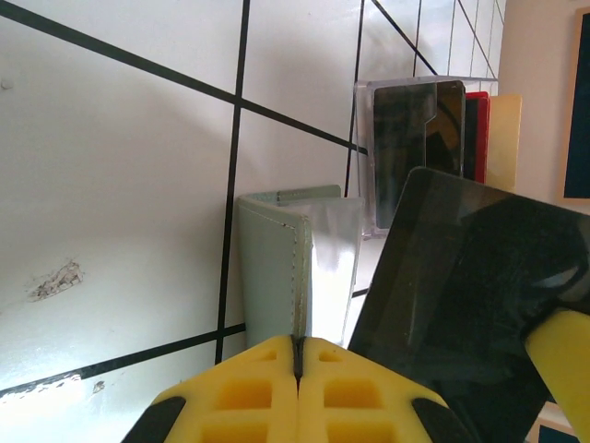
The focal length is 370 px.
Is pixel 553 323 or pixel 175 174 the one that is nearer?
pixel 553 323

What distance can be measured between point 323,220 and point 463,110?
0.374 feet

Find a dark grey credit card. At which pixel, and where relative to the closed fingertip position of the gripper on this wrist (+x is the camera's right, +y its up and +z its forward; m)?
[461, 287], offset (0.044, 0.017, 0.004)

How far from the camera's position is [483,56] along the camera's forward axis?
51.8cm

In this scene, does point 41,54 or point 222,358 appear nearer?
point 41,54

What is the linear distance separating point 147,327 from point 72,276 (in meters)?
0.03

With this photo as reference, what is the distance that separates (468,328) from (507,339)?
0.033ft

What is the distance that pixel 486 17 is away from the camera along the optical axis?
51.0 centimetres

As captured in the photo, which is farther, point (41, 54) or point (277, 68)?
point (277, 68)

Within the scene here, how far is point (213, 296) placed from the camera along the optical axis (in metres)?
0.15

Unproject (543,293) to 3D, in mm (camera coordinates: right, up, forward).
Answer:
(64, -18, 93)

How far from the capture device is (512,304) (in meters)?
0.10

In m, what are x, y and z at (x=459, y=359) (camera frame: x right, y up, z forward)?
(0.047, -0.038, 0.101)

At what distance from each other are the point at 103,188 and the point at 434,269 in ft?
0.33

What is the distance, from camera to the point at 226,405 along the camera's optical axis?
7.0 centimetres

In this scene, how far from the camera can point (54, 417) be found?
0.352 feet

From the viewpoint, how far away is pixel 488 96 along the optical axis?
25.4 centimetres

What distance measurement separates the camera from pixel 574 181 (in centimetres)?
60.5

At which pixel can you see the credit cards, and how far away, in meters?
[478,129], 0.258 meters
